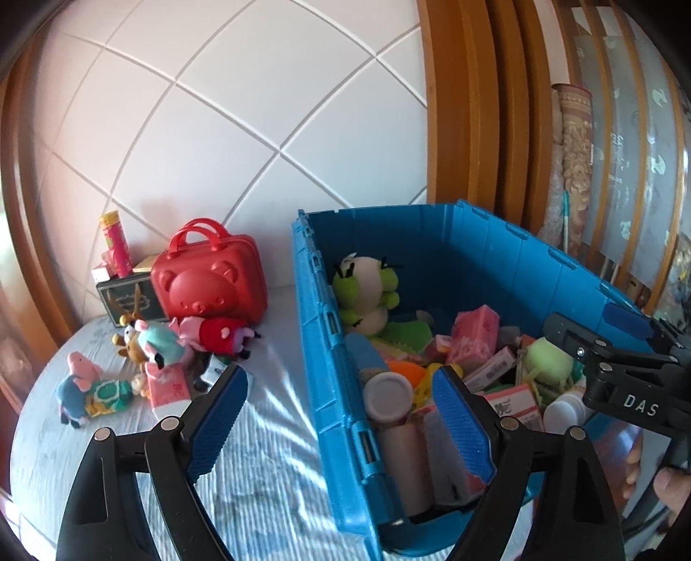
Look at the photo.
> Point to a striped cloth.
(259, 453)
> Where in the image can you see the yellow-and-red tube?
(115, 242)
> How far is it from the dark tin box at pixel (130, 298) over to point (231, 309)?
396 millimeters
> Find the red bear case and give the pixel.
(207, 281)
